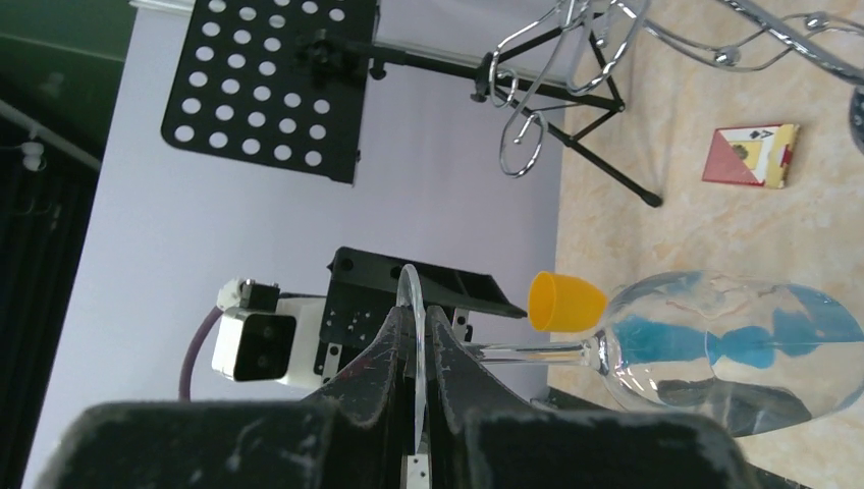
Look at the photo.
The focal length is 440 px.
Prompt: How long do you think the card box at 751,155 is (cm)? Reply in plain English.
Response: Measured along its longest side, the card box at 751,155 is about 9.4 cm.

